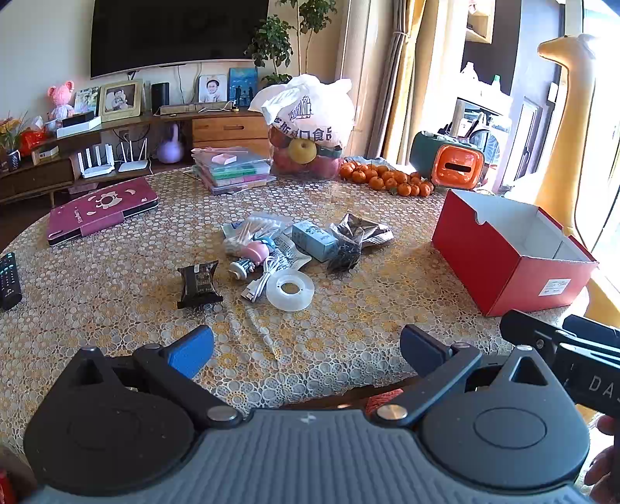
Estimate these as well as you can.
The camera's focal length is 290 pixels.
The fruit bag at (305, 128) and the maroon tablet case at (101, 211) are 46.9 cm apart.
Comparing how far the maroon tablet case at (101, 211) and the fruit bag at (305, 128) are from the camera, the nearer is the maroon tablet case.
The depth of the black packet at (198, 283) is 32.6 cm.
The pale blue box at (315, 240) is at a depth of 42.2 cm.
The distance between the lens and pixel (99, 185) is 152.6 cm.
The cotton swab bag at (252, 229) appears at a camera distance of 43.0 cm.
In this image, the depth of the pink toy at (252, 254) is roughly 37.9 cm.
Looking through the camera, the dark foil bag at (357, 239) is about 41.6 cm away.
